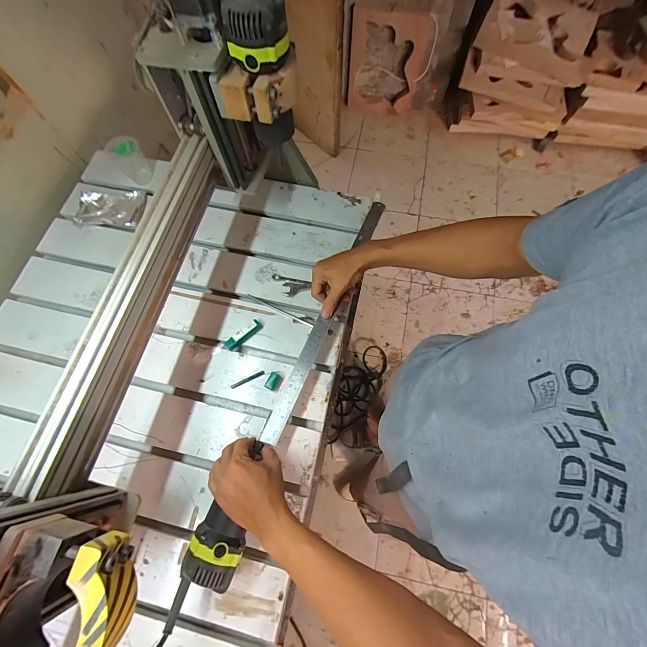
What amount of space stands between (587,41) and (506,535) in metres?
2.222

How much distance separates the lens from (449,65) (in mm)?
1643

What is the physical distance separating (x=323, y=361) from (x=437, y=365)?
8.81 inches

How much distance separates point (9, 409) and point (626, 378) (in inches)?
33.42

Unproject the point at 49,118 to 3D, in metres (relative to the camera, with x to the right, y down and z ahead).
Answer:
(-0.727, -0.544, 0.824)

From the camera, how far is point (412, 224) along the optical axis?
162.0 centimetres

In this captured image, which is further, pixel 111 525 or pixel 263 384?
pixel 263 384

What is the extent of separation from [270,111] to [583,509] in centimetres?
51.3

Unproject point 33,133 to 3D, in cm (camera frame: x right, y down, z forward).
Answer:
(-74.6, -49.0, 79.8)

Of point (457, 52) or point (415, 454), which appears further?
point (457, 52)

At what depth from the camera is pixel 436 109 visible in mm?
1862

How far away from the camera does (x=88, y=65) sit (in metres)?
0.900

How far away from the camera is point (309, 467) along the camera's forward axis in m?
0.526

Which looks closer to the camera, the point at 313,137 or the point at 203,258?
the point at 203,258

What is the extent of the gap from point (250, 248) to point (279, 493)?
474 mm

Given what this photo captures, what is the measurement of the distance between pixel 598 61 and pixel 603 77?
71 millimetres

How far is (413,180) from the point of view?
1.676m

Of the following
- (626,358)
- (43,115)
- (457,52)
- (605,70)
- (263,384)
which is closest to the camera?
(626,358)

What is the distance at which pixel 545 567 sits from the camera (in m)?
0.187

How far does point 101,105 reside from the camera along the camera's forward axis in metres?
0.968

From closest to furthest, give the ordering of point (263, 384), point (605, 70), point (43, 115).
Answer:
point (263, 384) < point (43, 115) < point (605, 70)

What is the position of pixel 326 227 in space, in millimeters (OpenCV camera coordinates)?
(6, -212, 683)

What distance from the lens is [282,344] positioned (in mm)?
603
